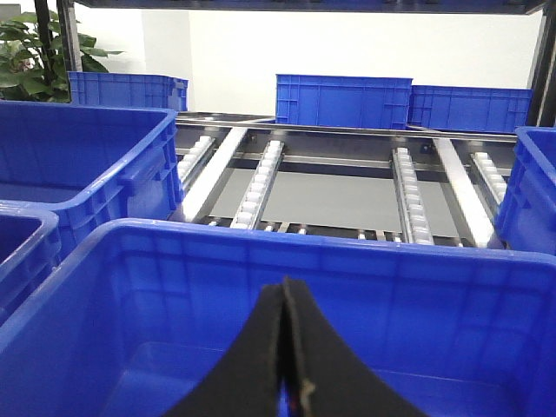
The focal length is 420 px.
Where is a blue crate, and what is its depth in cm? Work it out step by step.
Position in the image: (311, 100)
Edges: (276, 99), (409, 104)
Size in pixels = √((409 − 276)² + (104 − 99)²) = 133 px
Real size ≈ 37.0 cm
Distance from the camera = focal length × real size ÷ size in pixels = 420 × 37.0 ÷ 133 = 116.8 cm
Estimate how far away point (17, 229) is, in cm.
42.0
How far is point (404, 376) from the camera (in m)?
0.430
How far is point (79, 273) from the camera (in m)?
0.357
